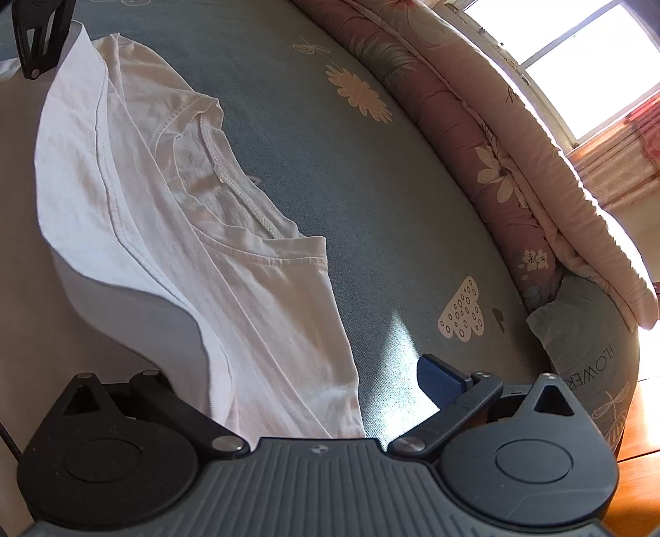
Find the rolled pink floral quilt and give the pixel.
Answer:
(487, 136)
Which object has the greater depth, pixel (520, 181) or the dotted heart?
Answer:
pixel (520, 181)
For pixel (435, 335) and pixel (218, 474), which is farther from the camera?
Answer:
pixel (435, 335)
